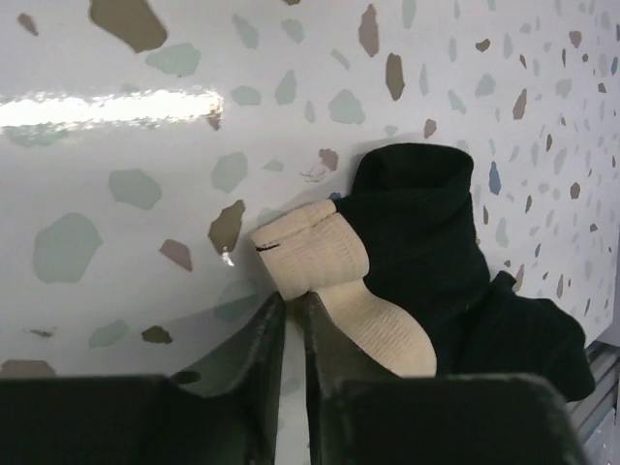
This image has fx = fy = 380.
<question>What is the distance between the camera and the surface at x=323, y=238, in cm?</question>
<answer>13.8 centimeters</answer>
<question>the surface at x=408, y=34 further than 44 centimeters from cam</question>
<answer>no</answer>
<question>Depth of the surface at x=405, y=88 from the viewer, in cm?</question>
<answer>17.9 centimeters</answer>
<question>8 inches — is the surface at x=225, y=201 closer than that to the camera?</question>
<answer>yes</answer>
